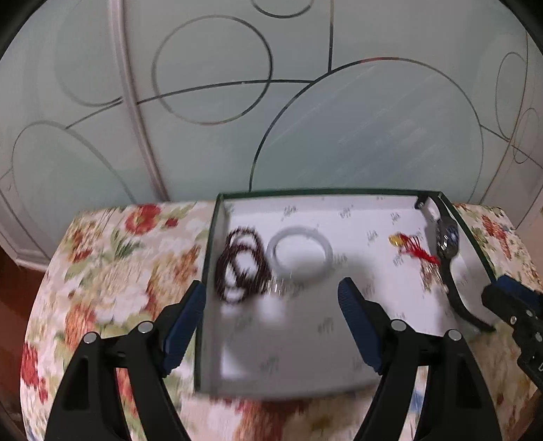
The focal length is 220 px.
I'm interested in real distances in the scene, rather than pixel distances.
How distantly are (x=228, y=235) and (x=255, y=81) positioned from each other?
18.5 centimetres

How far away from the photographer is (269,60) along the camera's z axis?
0.641 ft

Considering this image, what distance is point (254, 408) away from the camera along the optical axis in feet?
0.389

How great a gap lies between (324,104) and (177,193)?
0.856ft

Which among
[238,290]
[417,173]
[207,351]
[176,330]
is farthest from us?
[417,173]

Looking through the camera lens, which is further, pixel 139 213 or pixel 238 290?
pixel 139 213

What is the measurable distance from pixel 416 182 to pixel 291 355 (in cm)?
34.4

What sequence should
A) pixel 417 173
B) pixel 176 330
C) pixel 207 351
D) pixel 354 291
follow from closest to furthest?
1. pixel 176 330
2. pixel 354 291
3. pixel 207 351
4. pixel 417 173

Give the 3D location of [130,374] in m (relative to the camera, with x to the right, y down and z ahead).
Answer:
(-0.045, 0.048, 0.043)

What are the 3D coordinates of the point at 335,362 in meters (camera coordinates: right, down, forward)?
(0.054, 0.118, 0.144)

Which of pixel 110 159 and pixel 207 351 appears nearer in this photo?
pixel 207 351

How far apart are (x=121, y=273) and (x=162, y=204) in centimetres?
12.3

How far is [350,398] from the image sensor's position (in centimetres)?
12.0

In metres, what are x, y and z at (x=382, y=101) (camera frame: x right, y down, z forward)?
(0.147, -0.159, 0.225)

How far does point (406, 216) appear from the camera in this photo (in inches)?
10.33

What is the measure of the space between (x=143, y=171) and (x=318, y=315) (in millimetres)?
320

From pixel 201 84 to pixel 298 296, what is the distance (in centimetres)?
26.1

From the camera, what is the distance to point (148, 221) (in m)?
0.267

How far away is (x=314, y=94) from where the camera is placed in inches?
8.93

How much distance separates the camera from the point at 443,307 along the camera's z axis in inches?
6.50

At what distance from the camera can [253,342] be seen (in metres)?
0.160

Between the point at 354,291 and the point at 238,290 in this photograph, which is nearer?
the point at 354,291

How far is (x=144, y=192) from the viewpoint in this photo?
1.058ft
